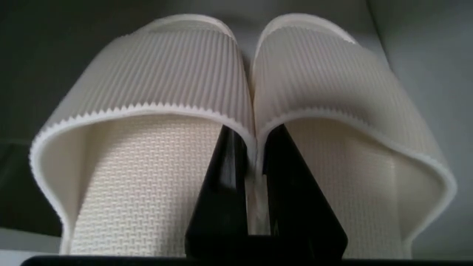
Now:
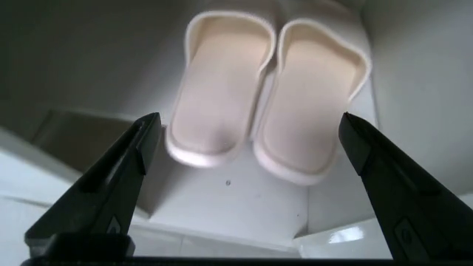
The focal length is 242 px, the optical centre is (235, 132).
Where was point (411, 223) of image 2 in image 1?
on the gripper
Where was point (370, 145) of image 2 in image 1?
on the gripper
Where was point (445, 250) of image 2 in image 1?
on the gripper
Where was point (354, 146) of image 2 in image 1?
on the gripper
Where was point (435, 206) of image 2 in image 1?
on the gripper
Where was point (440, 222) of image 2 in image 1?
on the gripper
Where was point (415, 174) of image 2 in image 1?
on the gripper
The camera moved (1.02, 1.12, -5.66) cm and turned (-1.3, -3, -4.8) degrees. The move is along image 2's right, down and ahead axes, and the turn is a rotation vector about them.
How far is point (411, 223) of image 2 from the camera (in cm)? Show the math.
Same point in image 1: it moves with the camera, so can't triangulate
Estimated depth ~ 7.5 cm
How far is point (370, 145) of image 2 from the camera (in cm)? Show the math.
Same point in image 1: it moves with the camera, so can't triangulate
Estimated depth ~ 9.8 cm
